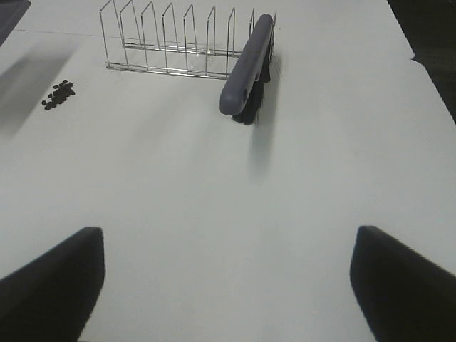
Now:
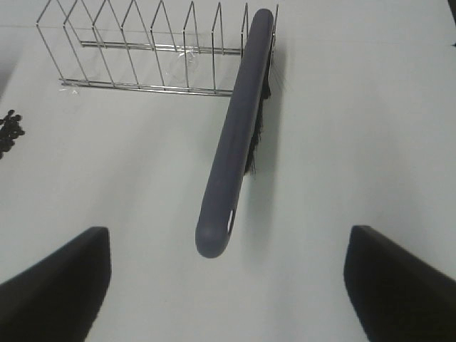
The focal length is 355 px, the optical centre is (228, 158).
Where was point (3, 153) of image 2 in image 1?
[57, 105]
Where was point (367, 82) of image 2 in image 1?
[345, 76]
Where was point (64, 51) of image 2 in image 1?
[109, 50]
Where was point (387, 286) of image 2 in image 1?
on the gripper
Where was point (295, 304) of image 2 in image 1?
[290, 202]
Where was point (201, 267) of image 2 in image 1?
[214, 178]
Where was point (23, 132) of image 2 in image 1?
[74, 93]
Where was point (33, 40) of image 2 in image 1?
[86, 43]
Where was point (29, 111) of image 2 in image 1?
[80, 82]
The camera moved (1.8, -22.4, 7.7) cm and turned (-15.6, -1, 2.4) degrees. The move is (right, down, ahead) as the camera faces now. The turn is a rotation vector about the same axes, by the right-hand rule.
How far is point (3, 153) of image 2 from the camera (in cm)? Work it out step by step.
Match in image 1: (57, 105)
Lens distortion: small
Without the rotation = (57, 105) rotated by (15.6, 1, -2.4) degrees = (47, 8)
Disparity in y = 8 − 153 = -145 px
Pixels from centre = 8 − 158 = -150 px
Depth = (focal length × move down − pixels from centre × move ahead) / disparity = (355 × (-22.4) − (-150) × 7.7) / (-145) = (-7952 − (-1155)) / (-145) = -6797 / (-145) = 46.9 cm
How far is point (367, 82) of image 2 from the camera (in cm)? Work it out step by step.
Match in image 1: (345, 76)
Lens distortion: small
Without the rotation = (345, 76) rotated by (15.6, 1, -2.4) degrees = (359, -42)
Disparity in y = -42 − 82 = -124 px
Pixels from centre = -42 − 158 = -200 px
Depth = (focal length × move down − pixels from centre × move ahead) / disparity = (355 × (-22.4) − (-200) × 7.7) / (-124) = (-7952 − (-1540)) / (-124) = -6412 / (-124) = 51.7 cm
